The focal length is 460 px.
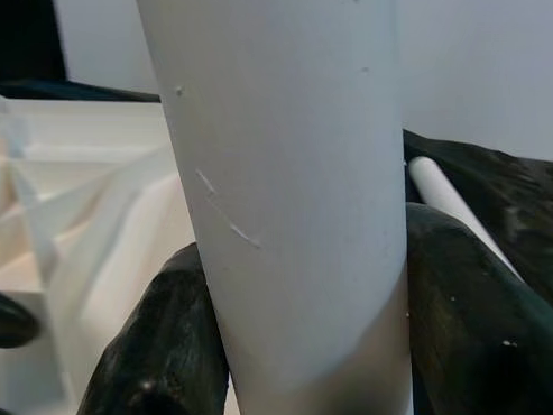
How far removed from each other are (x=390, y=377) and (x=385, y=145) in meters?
0.038

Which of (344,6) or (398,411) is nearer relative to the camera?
(344,6)

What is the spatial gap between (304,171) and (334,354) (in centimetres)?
2.9

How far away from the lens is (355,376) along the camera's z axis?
72 mm

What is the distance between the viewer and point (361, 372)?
7.2 cm

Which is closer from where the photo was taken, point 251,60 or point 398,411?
point 251,60

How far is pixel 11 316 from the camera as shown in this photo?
6.63 inches

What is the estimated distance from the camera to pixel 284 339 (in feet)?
0.225

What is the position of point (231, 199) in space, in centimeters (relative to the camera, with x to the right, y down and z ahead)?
(-0.6, -0.1, 6.2)

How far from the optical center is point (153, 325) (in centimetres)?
6.4

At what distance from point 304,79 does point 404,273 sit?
0.035 metres

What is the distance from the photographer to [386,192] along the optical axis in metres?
0.065

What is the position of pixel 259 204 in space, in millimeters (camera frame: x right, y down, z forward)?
(-2, 0, 61)

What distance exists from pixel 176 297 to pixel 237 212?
0.056ft

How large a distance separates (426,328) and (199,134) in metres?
0.044

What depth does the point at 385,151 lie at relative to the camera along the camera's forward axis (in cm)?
6.3

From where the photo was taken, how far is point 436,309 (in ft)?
0.216

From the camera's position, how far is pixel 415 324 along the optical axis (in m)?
0.073

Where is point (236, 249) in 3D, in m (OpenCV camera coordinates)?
(-0.006, 0.006, 0.065)
